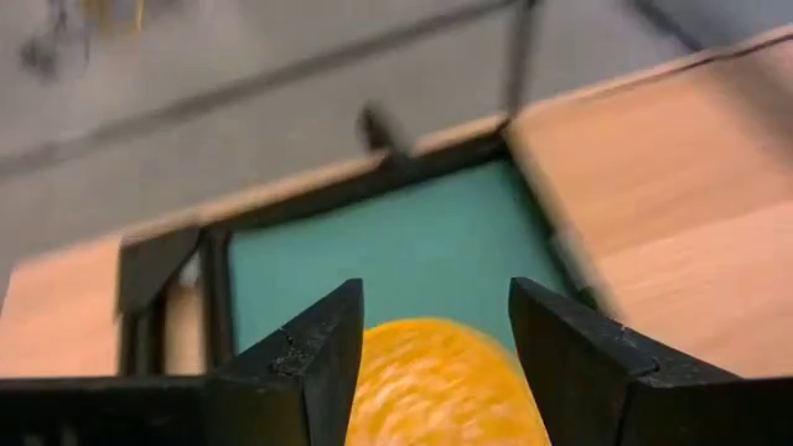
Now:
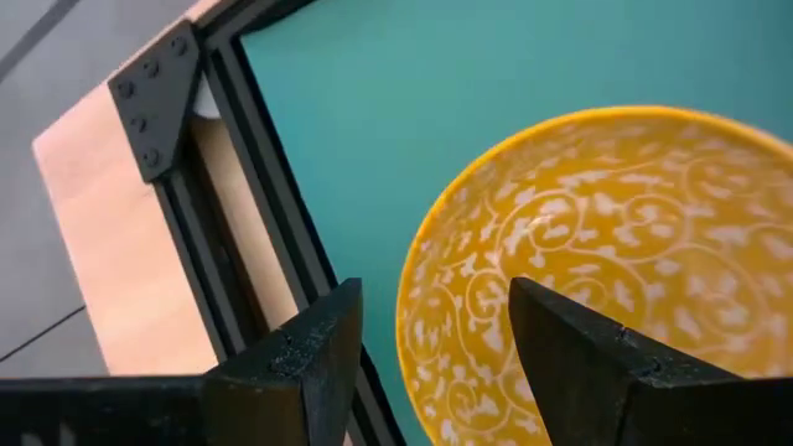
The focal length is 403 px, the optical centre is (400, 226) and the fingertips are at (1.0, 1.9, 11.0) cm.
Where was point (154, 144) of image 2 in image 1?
[135, 293]
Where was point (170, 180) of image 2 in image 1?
[138, 318]
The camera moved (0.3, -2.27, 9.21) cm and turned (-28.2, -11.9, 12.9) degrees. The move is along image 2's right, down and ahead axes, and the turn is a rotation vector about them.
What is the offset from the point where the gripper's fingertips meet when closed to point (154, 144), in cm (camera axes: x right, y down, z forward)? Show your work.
Same point in image 1: (135, 293)
Lens distortion: small
Without the rotation = (135, 293) rotated by (28.2, 11.9, -12.9) degrees = (238, 139)
Parallax in x = 238 - 154 = 84 px
Pixels from centre = 238 - 400 = -162 px
Depth = (focal length * move right - pixels from centre * move ahead) / parallax = (403 * 0.3 - (-162) * 9.21) / 84 = (120.9 - (-1492.02)) / 84 = 1612.92 / 84 = 19.2 cm
Right of the camera ≈ -11.9 cm
Down from the camera ≈ -4.0 cm
Offset = (right, down, depth) - fingertips = (-11.9, -4.0, 19.2) - (1.0, 1.9, 11.0) = (-12.9, -5.9, 8.2) cm
Between the fingers? no
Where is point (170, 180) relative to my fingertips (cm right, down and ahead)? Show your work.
Same point in image 1: (138, 318)
Lens distortion: small
Without the rotation = (138, 318) rotated by (28.2, 11.9, -12.9) degrees = (250, 159)
Parallax in x = 250 - 170 = 80 px
Pixels from centre = 250 - 400 = -150 px
Depth = (focal length * move right - pixels from centre * move ahead) / parallax = (403 * 0.3 - (-150) * 9.21) / 80 = (120.9 - (-1381.5)) / 80 = 1502.4 / 80 = 18.8 cm
Right of the camera = (x - centre x) * depth / focal length = (170 - 400) * 18.8 / 403 = -10.7 cm
Down from the camera = (y - centre y) * depth / focal length = (180 - 226) * 18.8 / 403 = -2.1 cm
Offset = (right, down, depth) - fingertips = (-10.7, -2.1, 18.8) - (1.0, 1.9, 11.0) = (-11.7, -4.0, 7.8) cm
Between the fingers? no
